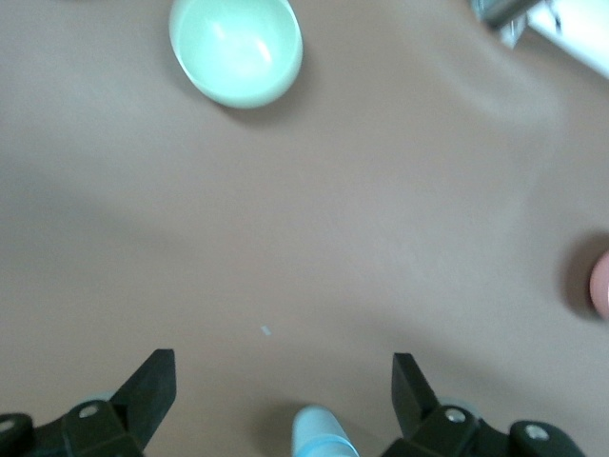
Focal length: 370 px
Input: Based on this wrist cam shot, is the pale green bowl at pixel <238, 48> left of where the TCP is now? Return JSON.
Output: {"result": true}
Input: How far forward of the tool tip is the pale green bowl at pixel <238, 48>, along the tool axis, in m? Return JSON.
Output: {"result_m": 0.294}
